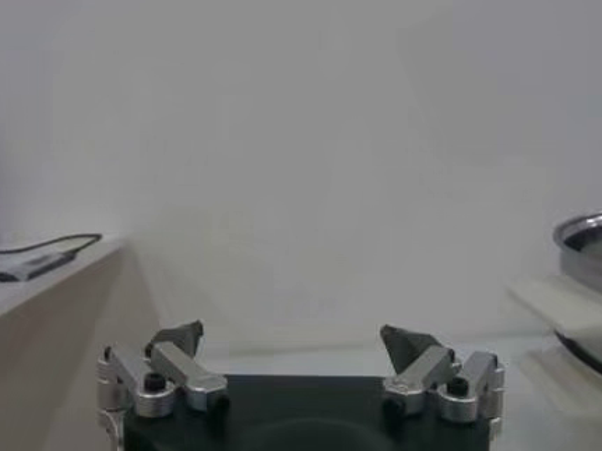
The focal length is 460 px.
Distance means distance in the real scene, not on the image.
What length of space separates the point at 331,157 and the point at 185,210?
0.744 ft

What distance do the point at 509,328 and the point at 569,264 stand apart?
1.223ft

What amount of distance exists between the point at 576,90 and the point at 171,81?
0.551 meters

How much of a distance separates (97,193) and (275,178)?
0.884 ft

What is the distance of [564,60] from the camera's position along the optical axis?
62.1 centimetres

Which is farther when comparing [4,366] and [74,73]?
[4,366]

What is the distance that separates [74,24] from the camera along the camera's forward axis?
2.060ft

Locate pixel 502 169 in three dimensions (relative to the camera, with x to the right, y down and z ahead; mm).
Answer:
(276, -77, 646)

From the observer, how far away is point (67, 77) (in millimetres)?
641

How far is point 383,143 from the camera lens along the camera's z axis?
644mm

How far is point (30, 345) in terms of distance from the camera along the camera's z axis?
2.356ft

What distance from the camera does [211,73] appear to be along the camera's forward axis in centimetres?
63.4

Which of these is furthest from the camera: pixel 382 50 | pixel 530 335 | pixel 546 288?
pixel 530 335

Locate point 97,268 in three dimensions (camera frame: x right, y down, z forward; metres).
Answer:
(-0.315, 0.067, 0.690)

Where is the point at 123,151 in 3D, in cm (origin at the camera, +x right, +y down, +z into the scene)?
(-26.0, -10.8, 65.6)

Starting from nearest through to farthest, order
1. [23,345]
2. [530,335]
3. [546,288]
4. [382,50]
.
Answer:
[546,288]
[382,50]
[530,335]
[23,345]

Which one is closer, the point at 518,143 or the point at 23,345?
the point at 518,143

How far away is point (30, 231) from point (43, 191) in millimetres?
67

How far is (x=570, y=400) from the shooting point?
31.5cm

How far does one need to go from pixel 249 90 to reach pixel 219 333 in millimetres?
362

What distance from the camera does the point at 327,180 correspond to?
65.5cm

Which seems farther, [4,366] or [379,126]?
[4,366]

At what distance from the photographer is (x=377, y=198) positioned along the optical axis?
65.7 centimetres
